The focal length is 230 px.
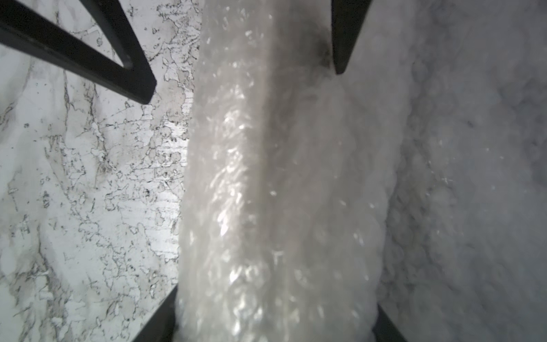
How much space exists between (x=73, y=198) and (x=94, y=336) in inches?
3.49

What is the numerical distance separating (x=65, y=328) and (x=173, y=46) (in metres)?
0.197

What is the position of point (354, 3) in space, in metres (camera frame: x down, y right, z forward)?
(-0.046, 0.024, 0.066)

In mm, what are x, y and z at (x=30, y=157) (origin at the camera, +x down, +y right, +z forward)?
(-9, -181, 166)

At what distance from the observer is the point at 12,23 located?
2.31 inches

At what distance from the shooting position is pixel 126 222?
6.21 inches

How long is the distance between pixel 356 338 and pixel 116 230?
159mm

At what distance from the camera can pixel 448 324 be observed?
0.440 ft

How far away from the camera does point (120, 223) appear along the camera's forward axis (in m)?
0.158

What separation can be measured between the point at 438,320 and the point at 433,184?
7.1 cm

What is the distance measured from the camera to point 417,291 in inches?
5.38

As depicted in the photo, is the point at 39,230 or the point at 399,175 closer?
the point at 399,175

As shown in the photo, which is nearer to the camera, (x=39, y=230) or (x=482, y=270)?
(x=482, y=270)

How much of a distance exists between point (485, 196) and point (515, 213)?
0.017 meters

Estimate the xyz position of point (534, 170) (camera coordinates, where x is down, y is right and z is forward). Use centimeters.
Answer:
(-0.1, 14.6, 13.2)

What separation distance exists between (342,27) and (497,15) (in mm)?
138

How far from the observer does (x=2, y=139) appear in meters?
0.169

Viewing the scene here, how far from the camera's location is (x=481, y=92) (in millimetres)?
136

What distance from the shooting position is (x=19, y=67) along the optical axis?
0.558 feet

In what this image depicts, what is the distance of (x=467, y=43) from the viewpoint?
0.452ft

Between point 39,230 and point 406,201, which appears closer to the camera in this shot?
point 406,201
